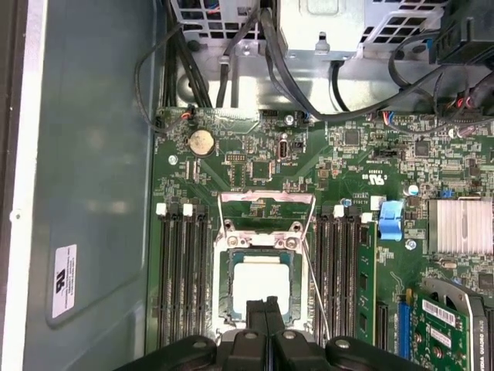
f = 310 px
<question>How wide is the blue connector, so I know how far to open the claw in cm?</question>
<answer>1.8 centimeters</answer>
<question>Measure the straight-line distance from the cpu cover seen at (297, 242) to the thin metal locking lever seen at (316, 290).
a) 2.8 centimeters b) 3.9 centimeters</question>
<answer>b)</answer>
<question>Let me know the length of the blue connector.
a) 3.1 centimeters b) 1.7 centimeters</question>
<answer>a)</answer>
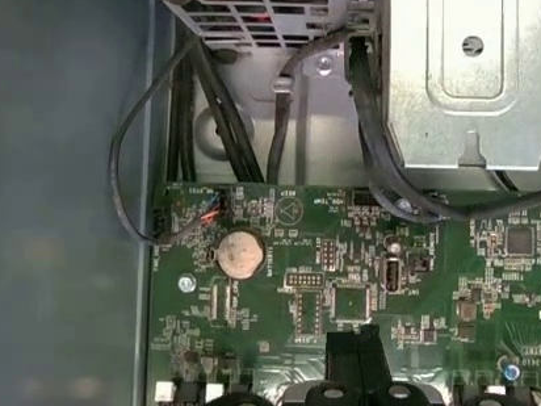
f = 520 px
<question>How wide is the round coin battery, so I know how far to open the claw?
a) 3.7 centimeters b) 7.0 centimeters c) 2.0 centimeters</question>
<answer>c)</answer>
